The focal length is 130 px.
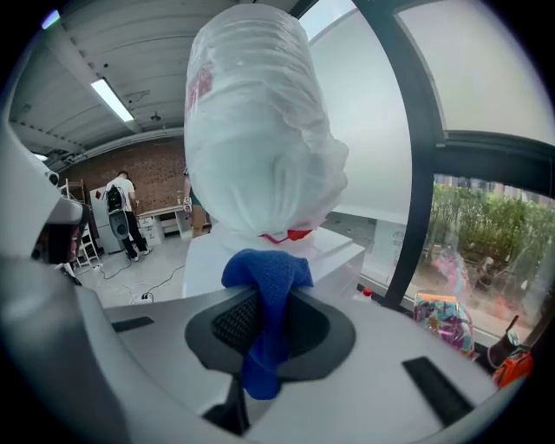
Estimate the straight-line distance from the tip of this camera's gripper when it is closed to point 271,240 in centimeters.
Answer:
9.6

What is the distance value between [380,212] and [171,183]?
12.524 feet

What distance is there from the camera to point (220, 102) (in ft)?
0.352

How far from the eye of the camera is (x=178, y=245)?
2.293 metres

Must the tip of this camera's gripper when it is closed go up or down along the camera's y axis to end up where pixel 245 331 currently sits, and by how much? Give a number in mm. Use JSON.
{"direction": "down", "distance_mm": 25}

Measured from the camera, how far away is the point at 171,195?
2693 millimetres

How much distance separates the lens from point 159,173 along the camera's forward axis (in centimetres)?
246.2

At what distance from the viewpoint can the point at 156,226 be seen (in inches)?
90.77

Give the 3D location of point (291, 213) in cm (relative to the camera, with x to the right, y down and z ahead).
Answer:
(1.8, -0.8, 15.0)

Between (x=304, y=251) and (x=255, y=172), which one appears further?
(x=304, y=251)

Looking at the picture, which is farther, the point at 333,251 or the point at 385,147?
the point at 385,147

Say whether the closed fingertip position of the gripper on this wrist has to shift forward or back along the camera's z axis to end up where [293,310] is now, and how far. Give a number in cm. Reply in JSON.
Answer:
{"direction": "back", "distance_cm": 2.4}

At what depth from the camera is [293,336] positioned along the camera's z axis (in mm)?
82

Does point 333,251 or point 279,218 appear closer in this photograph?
point 279,218

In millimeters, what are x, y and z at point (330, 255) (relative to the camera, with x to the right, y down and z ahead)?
(84, 54, 190)

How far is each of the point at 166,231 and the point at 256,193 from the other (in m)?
3.650

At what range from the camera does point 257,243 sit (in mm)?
203

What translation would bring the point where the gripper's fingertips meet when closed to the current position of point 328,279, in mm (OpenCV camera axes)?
(76, 26, 52)

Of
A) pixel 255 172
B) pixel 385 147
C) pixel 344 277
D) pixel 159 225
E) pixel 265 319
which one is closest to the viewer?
pixel 265 319

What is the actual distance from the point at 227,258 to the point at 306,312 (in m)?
0.155

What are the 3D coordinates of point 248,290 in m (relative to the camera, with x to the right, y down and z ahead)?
(-0.020, 0.050, 0.086)

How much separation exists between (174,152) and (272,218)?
12.434 feet

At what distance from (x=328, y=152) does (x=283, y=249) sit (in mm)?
140

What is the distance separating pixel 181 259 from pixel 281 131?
2492mm

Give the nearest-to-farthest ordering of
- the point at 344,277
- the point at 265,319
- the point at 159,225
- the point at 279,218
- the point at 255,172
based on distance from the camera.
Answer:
the point at 265,319, the point at 255,172, the point at 279,218, the point at 344,277, the point at 159,225

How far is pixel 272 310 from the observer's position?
86 mm

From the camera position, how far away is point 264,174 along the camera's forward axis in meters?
0.128
